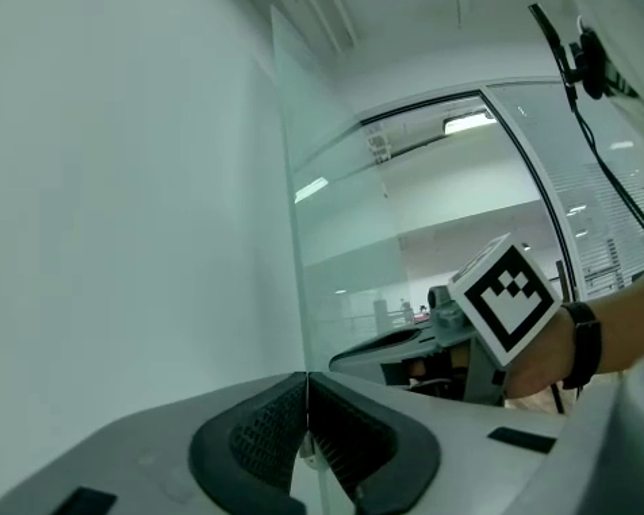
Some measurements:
Work out how far pixel (398, 157) is from the camera's viewpoint. Report lengths in centimetres.
303 cm.
Less than 460 cm between the lens and pixel (462, 191)?
Yes.
What's the length of the vector from pixel (398, 157) to pixel (462, 191)? Report lengths in centimetres.
109 cm.
Estimate depth: pixel (418, 223). Report lengths in centimetres.
277 cm.
Estimate the distance from the camera to pixel (416, 192). Report lengths in centimetres.
285 cm.
